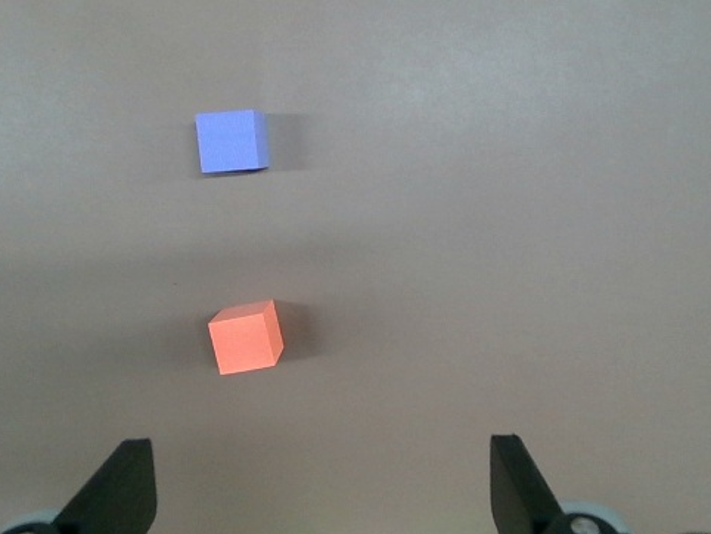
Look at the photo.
[INFO] the purple block near (232, 143) grasp width: 0.07 m
[INFO] distance from camera to the purple block near (232, 143): 0.58 m
[INFO] the orange block near (247, 338) z distance from camera: 0.62 m
